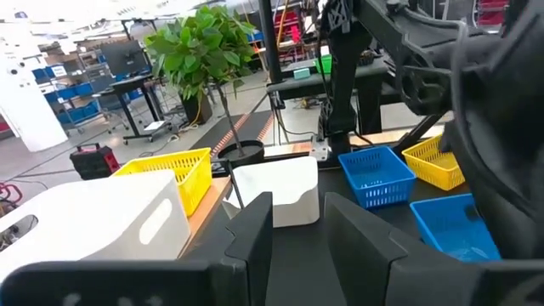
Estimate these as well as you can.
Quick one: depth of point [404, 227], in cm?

46.1cm

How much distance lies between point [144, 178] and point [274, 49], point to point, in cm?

88.2cm

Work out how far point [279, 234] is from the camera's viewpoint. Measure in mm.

518mm

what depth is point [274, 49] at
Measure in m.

1.062m

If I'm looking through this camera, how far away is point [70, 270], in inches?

1.4in

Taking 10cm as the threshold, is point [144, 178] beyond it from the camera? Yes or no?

yes

